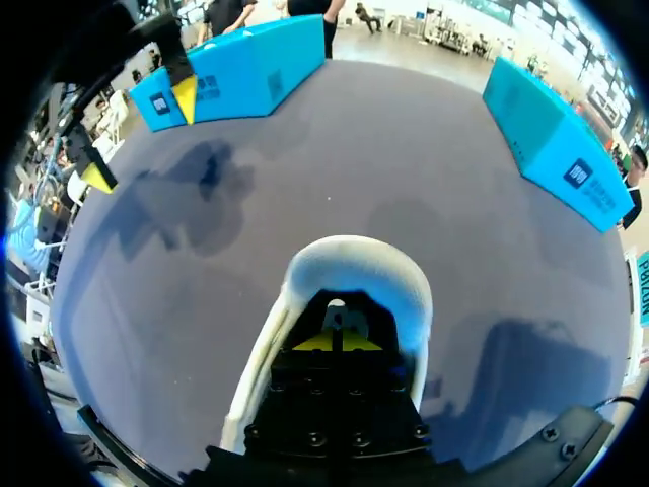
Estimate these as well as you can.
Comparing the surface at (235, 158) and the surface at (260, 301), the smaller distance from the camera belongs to the surface at (260, 301).
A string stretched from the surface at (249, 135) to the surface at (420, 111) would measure 26.8 cm.
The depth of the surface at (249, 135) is 25.2 cm.
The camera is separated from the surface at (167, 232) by 19.3 cm.
